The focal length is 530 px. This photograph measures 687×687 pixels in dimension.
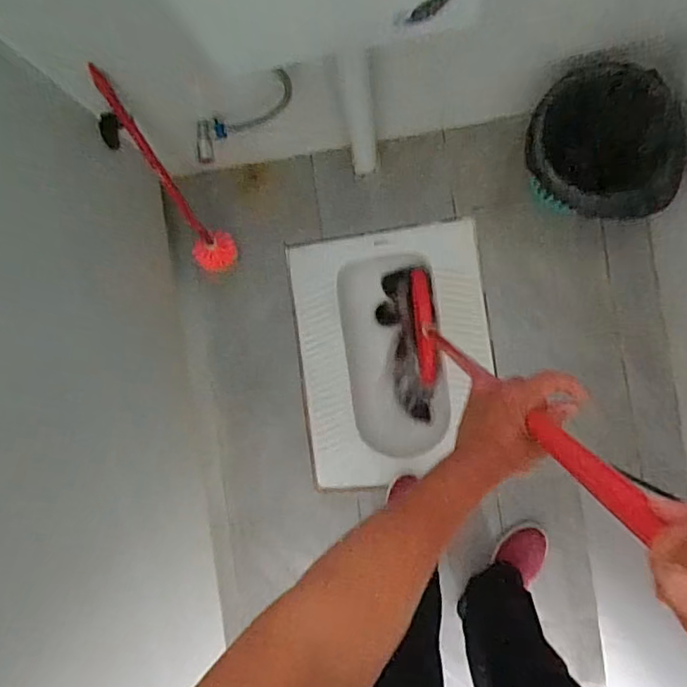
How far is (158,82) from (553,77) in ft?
2.465

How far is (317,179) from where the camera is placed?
4.089 feet

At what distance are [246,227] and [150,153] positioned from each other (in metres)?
0.291

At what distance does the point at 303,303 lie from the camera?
130.4cm

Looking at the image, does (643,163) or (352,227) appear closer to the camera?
(643,163)

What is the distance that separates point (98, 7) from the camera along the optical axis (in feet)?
2.741

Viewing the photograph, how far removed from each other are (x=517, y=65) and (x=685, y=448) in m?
0.883

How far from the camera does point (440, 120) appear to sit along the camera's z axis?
3.836ft

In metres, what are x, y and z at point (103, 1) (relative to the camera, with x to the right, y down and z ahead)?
(-0.378, -0.539, 0.836)

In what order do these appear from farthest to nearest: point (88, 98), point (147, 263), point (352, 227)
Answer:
point (352, 227), point (147, 263), point (88, 98)

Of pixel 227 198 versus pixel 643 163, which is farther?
pixel 227 198

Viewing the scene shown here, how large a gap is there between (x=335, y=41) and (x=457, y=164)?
36.4 centimetres

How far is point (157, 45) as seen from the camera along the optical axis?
0.932 metres

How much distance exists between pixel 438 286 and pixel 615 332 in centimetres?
40.6

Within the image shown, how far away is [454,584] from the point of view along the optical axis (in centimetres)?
115.3

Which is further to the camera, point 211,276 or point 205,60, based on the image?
point 211,276

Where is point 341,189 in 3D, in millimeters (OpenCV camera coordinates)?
(-6, -365, 1262)

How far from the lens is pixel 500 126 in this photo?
113.3cm

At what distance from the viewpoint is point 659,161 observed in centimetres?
99.5

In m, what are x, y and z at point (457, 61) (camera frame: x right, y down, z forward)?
(0.234, -0.580, 1.093)

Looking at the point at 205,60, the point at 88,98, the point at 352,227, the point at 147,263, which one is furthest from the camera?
the point at 352,227

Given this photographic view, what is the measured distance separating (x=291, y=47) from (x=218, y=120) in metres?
0.207

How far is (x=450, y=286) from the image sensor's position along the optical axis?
1241 mm
